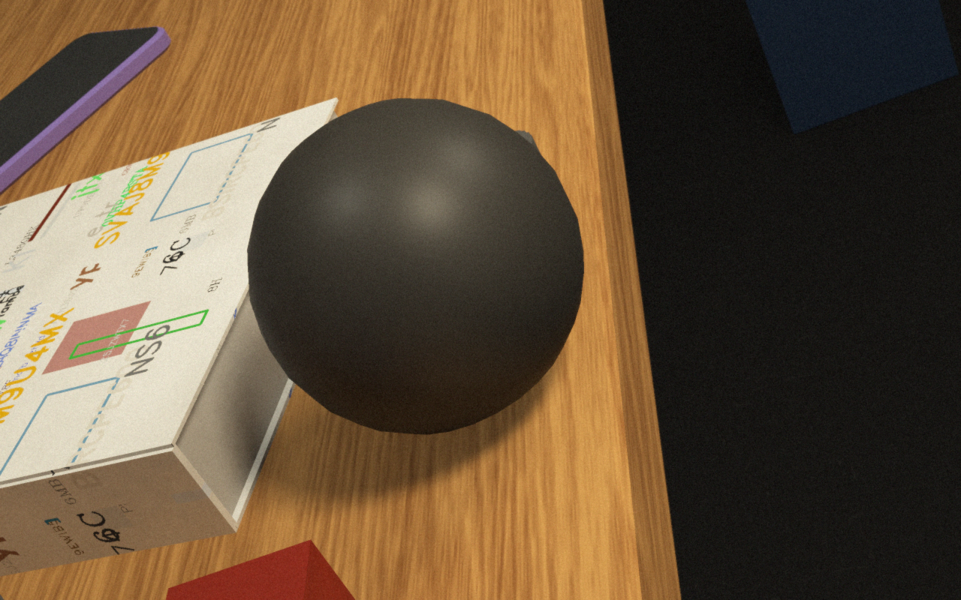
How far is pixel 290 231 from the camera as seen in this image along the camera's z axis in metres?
0.25

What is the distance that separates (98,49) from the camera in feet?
1.87

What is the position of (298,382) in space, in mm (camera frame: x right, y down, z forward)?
(-35, 16, 262)

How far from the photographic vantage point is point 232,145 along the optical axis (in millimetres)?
380

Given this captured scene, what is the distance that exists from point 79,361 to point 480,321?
0.12 metres

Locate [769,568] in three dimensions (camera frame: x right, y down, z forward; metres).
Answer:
(0.294, 0.272, 1.385)

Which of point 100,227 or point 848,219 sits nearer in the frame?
point 100,227

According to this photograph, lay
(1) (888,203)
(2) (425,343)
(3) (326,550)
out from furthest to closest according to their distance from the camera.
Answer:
(1) (888,203)
(3) (326,550)
(2) (425,343)

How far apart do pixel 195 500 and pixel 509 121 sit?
148 millimetres

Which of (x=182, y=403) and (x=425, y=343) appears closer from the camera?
(x=425, y=343)

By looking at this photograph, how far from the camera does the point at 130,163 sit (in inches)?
18.83

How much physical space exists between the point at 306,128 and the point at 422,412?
0.14m

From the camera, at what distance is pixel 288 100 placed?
0.46m

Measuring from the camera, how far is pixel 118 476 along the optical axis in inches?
11.12

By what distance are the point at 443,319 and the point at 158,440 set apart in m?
0.07

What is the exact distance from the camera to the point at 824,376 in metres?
1.56

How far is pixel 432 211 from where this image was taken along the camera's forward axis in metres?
0.24
